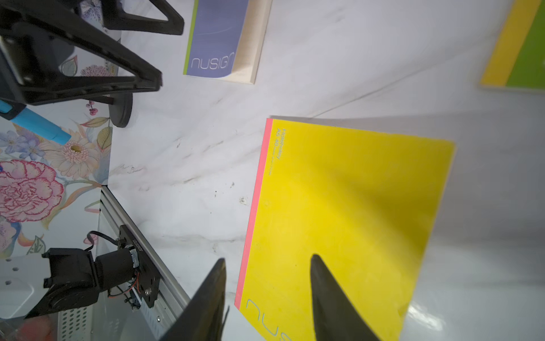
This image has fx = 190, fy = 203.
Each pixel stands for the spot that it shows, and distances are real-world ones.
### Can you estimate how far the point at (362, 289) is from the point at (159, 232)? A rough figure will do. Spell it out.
Thirty-five centimetres.

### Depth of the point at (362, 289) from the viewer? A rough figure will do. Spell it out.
Fifteen centimetres.

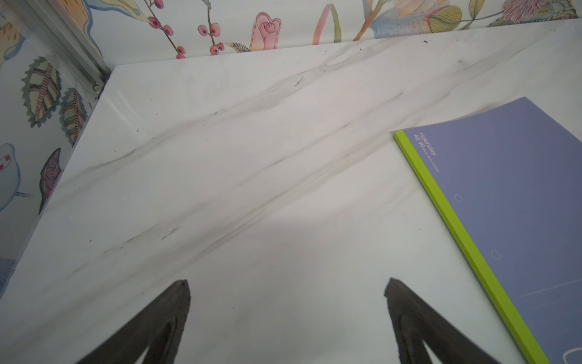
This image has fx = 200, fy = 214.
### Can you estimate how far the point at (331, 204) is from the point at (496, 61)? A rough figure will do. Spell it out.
Thirty-three centimetres.

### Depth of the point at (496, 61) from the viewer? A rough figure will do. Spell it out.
Twenty-nine centimetres.

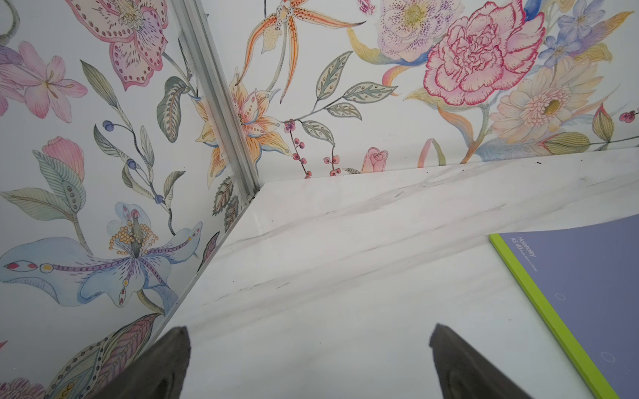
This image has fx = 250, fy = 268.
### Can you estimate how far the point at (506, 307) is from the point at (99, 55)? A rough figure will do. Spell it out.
Forty-eight centimetres.

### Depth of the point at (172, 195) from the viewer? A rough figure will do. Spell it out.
Thirty-seven centimetres.

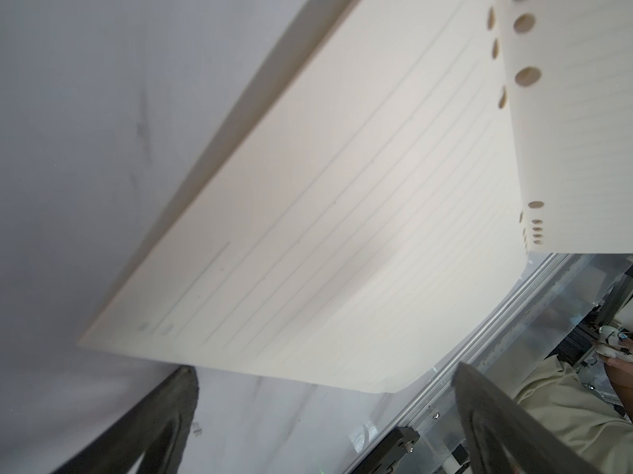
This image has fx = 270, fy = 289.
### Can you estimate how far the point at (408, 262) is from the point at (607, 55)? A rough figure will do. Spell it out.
Nine centimetres.

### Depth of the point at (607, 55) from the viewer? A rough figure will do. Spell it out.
Eight centimetres.

